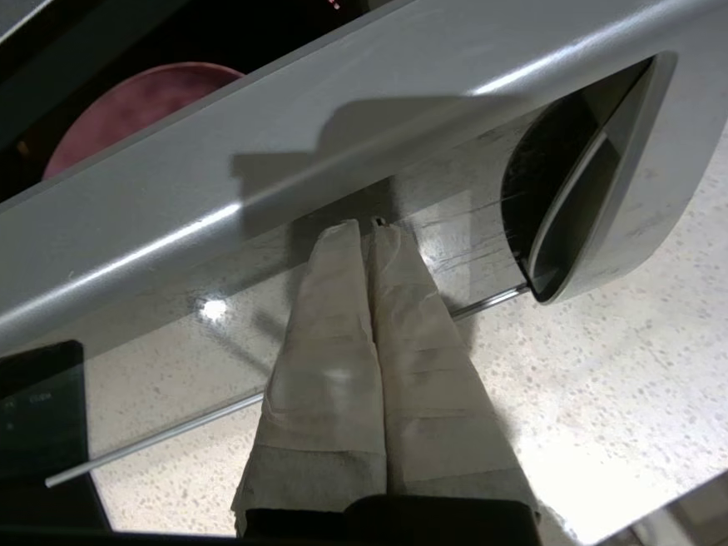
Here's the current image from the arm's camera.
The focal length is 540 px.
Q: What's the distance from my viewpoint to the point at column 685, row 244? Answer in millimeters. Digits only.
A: 357
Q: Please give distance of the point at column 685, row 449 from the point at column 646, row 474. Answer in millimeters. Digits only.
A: 27
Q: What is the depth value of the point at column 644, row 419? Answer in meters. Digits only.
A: 0.336
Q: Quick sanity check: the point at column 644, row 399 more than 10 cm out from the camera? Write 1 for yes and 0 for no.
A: 1
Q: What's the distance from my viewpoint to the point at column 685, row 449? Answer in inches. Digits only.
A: 13.0
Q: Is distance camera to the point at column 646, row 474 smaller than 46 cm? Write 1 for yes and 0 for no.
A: 1
